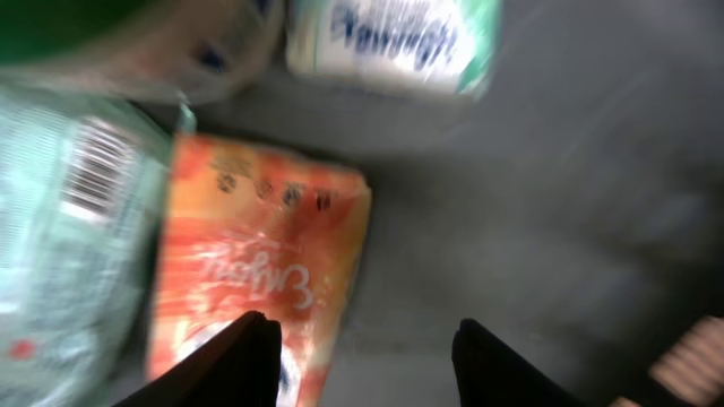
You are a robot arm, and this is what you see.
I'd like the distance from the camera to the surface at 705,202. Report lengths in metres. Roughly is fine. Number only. 0.13
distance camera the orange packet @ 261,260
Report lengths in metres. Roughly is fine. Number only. 0.11
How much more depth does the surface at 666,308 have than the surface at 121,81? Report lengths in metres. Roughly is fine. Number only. 0.06
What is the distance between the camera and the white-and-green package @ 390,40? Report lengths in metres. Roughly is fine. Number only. 0.09
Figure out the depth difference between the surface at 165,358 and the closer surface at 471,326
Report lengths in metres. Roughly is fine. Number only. 0.03
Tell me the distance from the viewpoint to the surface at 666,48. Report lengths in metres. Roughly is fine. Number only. 0.12
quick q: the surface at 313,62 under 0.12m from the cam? yep
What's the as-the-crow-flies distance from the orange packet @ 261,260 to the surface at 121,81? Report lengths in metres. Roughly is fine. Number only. 0.06
